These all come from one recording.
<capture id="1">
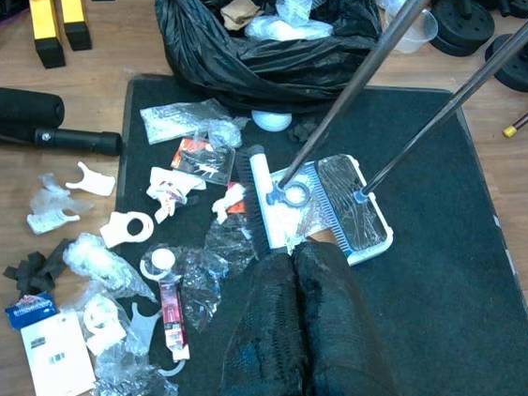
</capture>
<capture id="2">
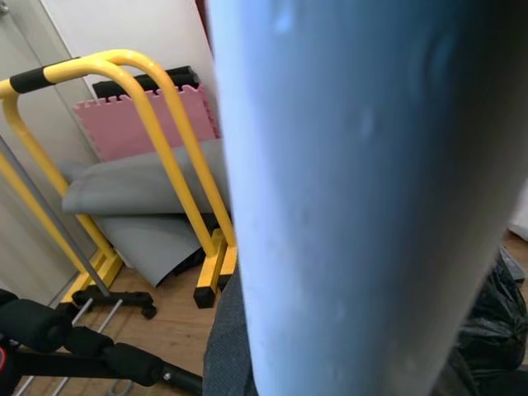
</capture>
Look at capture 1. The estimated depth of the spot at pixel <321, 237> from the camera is 30.5 inches.
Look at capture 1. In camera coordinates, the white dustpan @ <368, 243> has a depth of 29.0 inches.
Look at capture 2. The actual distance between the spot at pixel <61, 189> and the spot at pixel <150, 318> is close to 19.7 inches.
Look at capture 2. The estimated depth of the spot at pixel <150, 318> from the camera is 39.9 inches.
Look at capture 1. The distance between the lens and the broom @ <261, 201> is 29.9 inches.
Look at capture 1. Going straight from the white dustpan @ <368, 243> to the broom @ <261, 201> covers 8.9 inches.
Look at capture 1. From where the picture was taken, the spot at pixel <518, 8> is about 45.3 inches away.
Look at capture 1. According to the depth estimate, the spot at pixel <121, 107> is 34.1 inches from the camera.
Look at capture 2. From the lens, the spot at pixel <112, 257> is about 48.8 inches away.
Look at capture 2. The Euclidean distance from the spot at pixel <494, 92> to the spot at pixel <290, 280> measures 1.8 inches.
